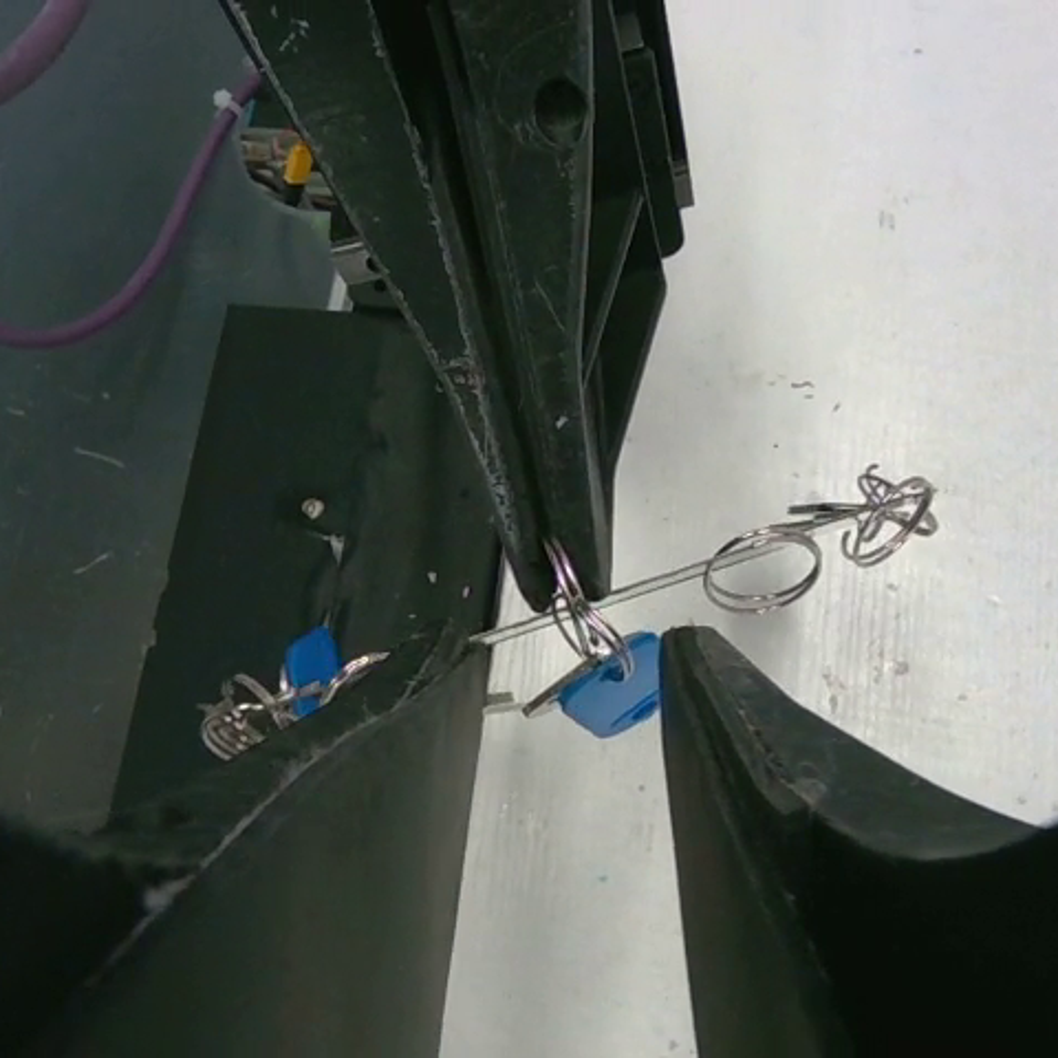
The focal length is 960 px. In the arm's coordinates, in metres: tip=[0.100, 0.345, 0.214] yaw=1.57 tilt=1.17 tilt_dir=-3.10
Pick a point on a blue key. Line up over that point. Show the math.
Blue key: at (309, 666)
Where the gripper would land: (632, 744)
Offset right in the image ≈ -0.124 m
Offset up in the image ≈ 0.030 m
Image right, in the arm's axes = (cos(yaw), sin(yaw)) = (cos(1.57), sin(1.57)) = (0.001, 1.000)
Image up, in the arm's axes = (-sin(yaw), cos(yaw)) = (-1.000, 0.001)
Move = offset right × image right + offset up × image up = -0.124 × (0.001, 1.000) + 0.030 × (-1.000, 0.001) = (-0.030, -0.124) m
New position = tip + move = (0.100, 0.345) + (-0.030, -0.124) = (0.070, 0.221) m
Length of the move = √((-0.030)² + (-0.124)²) = 0.128 m
Lined up already (within 0.02 m)? 0.128 ≥ 0.02, so no
